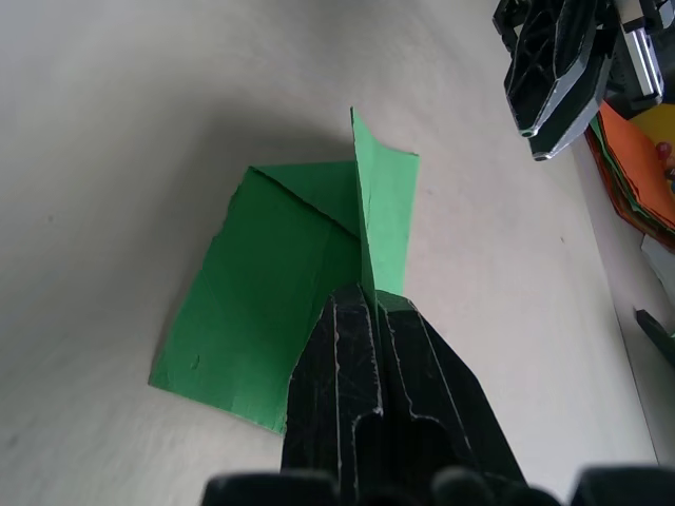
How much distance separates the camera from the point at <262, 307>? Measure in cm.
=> approximately 12.0 cm
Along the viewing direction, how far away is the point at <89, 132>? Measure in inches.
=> approximately 4.1 in
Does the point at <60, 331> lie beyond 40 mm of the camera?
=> yes
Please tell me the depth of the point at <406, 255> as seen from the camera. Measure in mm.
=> approximately 168 mm
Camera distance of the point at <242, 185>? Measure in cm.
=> approximately 13.0 cm
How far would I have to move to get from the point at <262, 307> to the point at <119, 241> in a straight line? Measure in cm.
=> approximately 4.1 cm
